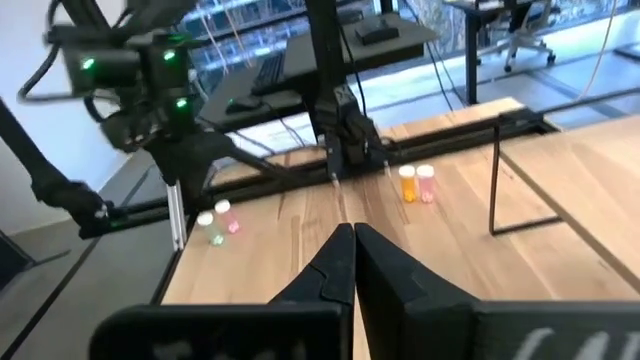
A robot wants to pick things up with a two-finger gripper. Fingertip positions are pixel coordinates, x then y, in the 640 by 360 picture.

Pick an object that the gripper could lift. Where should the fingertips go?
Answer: [[397, 185], [438, 182]]

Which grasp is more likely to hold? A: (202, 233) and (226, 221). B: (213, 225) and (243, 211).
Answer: B

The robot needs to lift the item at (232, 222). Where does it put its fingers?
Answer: [[216, 223], [239, 212]]

